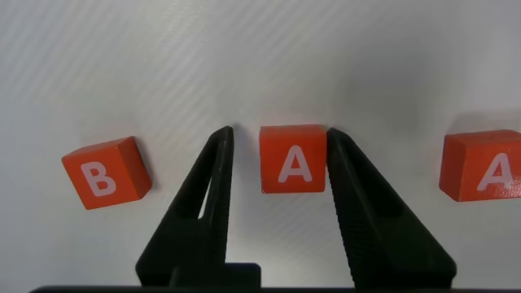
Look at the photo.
| the block breadth (millimetres) | 29 |
| the block depth value (millimetres) | 118 |
